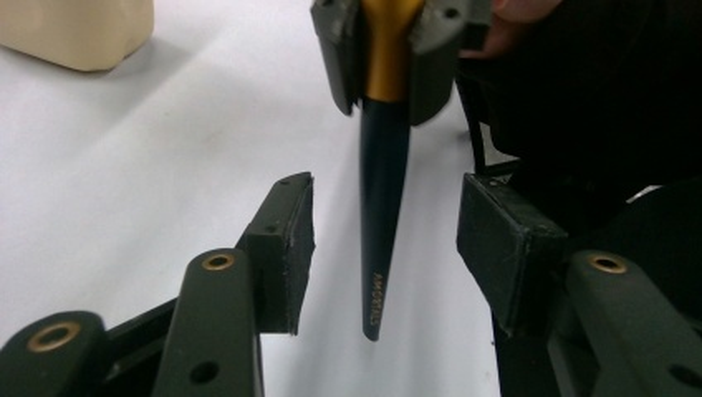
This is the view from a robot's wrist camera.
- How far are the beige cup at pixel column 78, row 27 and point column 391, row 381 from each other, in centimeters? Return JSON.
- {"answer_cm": 26.2}
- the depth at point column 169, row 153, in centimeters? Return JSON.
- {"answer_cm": 21.7}
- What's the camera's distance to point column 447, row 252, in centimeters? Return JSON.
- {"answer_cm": 24.2}
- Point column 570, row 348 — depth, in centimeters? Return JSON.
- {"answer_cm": 7.4}
